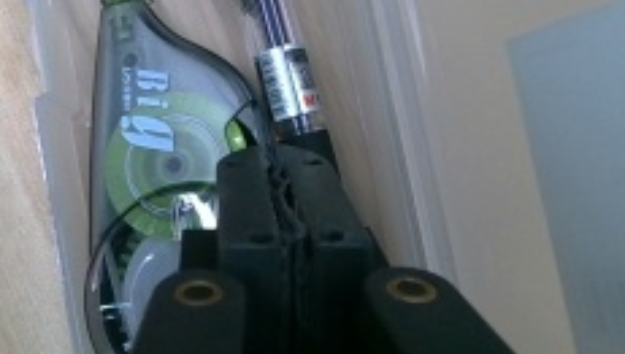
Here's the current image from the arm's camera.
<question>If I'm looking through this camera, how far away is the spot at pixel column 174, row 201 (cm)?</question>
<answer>about 10.6 centimetres</answer>
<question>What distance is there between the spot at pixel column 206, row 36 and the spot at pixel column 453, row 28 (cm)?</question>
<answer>about 5.7 centimetres</answer>
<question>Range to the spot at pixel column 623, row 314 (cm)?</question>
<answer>about 14.5 centimetres</answer>
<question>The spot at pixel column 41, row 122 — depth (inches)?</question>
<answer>about 5.1 inches</answer>
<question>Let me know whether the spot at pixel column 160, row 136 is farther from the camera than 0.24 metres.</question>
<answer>no</answer>
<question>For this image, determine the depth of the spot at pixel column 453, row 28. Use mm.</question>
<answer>about 142 millimetres</answer>
